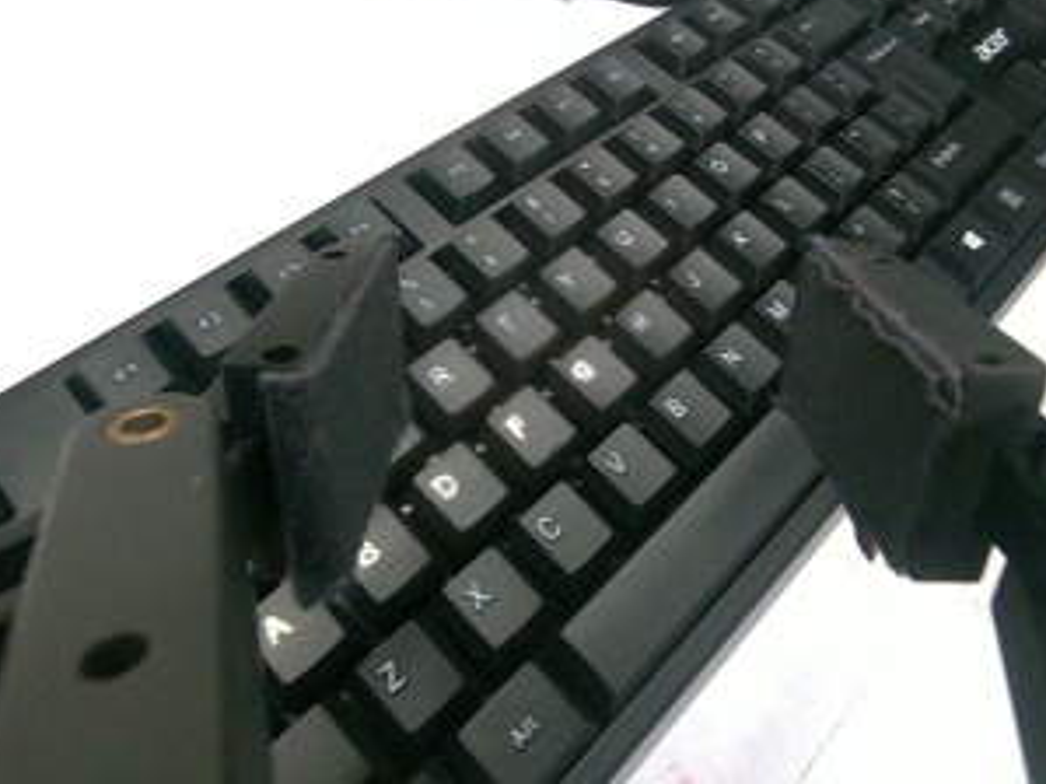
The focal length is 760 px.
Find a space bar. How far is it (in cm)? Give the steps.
Pixel: (624, 631)
Opposite edges: (659, 533), (720, 591)
Size in pixels = sqrt((720 - 659)**2 + (591 - 533)**2) = 84 px
Physical size ~ 1.5 cm
Distance from the camera = focal length * physical size / size in pixels = 760 * 1.5 / 84 = 13.6 cm
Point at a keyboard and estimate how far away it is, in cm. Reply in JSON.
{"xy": [897, 96], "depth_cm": 22.0}
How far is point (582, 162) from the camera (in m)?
0.188
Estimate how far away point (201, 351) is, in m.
0.149
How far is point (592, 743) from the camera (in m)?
0.128
